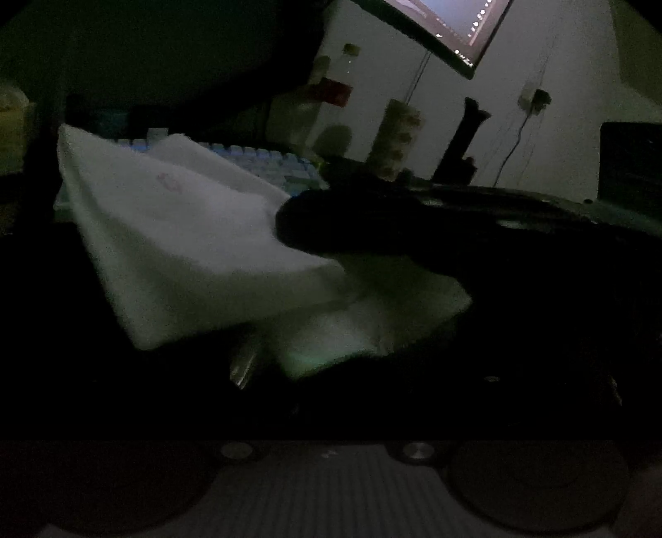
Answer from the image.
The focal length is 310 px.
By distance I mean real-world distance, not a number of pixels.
What's the as-the-crow-flies distance from the spot at pixel <460, 100> to the spot at pixel <252, 65>? Reply in plain English. About 24.0 inches apart.
What's the z-distance of the spot at pixel <252, 65> from the camera? Reply in plain English. It's roughly 16.5 inches from the lens.
What's the distance between the spot at pixel <325, 127> and the spot at pixel <416, 114>? Reply in plain English. They're about 8.0 inches apart.
